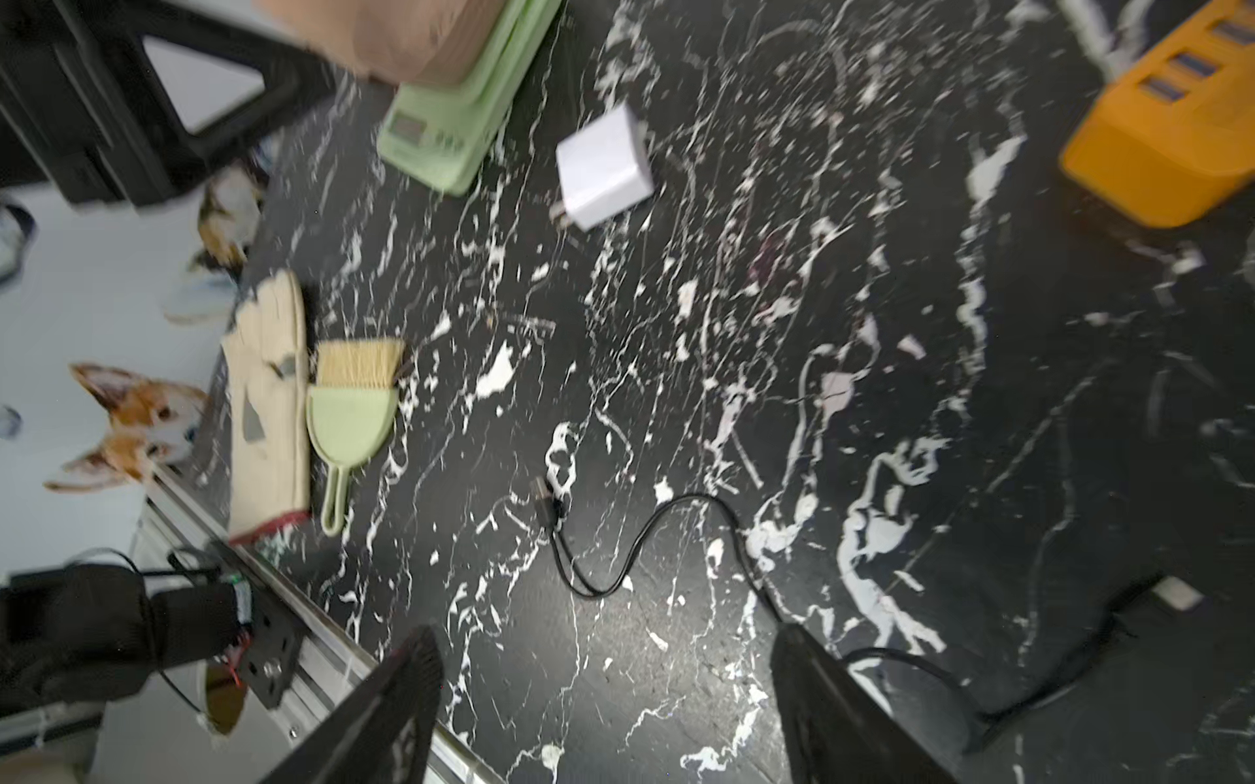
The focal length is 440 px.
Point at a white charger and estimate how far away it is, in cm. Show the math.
Location: (603, 164)
Endpoints: (561, 189), (644, 145)
Apparent size = sqrt((644 - 561)^2 + (189 - 145)^2) = 94 px
Physical size ≈ 5.7 cm
Depth = focal length * physical size / apparent size = 440 * 5.7 / 94 = 26.7 cm
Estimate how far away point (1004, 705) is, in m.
0.166
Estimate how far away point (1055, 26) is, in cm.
19.3
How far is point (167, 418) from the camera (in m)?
0.578
